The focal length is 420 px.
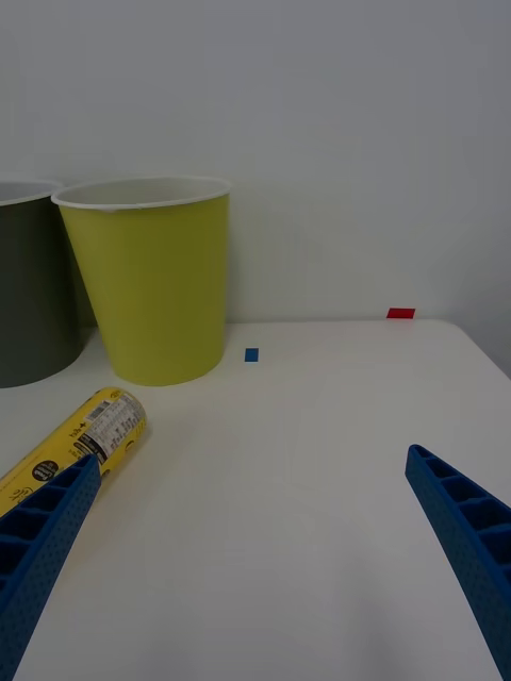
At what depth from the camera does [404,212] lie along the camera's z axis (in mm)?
606

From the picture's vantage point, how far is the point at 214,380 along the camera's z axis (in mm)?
545

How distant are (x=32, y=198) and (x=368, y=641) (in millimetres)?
517

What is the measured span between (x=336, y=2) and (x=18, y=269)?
1.594ft

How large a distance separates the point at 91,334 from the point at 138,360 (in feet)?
0.651

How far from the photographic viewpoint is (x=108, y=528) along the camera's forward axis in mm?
351

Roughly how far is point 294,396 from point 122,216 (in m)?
0.279

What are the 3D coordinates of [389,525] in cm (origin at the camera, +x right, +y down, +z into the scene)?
(11.5, 15.2, 34.7)

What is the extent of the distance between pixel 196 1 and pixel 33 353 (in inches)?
18.56

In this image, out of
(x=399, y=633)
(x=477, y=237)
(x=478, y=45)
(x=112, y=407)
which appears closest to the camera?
(x=399, y=633)

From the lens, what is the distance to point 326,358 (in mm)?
589

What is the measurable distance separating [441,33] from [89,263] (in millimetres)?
499

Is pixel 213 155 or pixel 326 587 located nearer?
pixel 326 587

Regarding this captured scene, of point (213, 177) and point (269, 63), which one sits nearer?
point (269, 63)

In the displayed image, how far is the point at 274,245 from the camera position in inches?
25.00

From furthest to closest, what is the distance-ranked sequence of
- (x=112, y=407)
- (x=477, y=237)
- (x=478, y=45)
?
(x=477, y=237) → (x=478, y=45) → (x=112, y=407)

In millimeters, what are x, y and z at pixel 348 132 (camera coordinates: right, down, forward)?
(130, -282, 555)

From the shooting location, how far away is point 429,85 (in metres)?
0.527

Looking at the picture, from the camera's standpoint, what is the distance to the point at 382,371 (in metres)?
0.556

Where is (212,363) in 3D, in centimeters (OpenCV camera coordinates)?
(-5.2, 2.7, 56.3)

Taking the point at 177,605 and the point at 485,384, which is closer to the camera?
the point at 177,605

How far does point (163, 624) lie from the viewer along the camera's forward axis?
28.2 cm

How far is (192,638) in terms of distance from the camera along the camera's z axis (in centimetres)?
27.4
